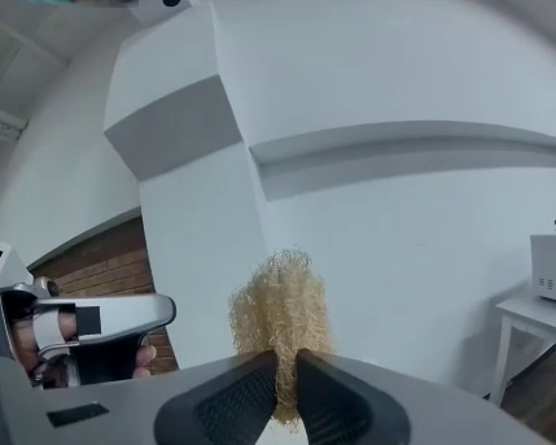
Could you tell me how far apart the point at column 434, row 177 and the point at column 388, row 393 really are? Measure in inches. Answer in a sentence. I get 34.6 inches.
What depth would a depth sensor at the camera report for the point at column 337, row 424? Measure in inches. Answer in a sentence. The camera is 2.0 inches from the point at column 337, row 424.
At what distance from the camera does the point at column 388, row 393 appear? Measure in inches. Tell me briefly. Approximately 1.8 inches.
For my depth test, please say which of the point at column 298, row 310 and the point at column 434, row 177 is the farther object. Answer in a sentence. The point at column 434, row 177 is farther.
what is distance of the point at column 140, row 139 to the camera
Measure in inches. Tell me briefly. About 20.3 inches from the camera.
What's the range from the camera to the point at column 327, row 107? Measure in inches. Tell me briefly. Roughly 22.7 inches from the viewpoint.
